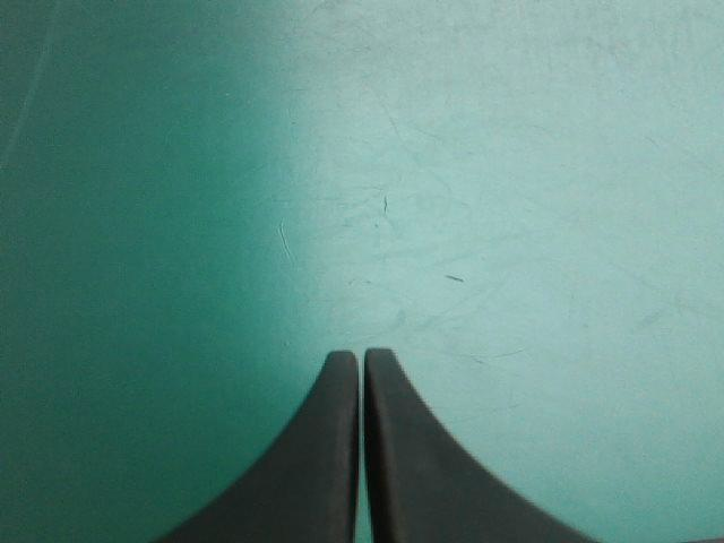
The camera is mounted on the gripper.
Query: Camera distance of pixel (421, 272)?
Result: Roughly 27.1 centimeters
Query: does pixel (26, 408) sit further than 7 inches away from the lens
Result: Yes
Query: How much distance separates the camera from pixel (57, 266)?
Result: Roughly 25.9 centimeters
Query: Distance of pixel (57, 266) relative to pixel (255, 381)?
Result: Roughly 10.5 centimeters
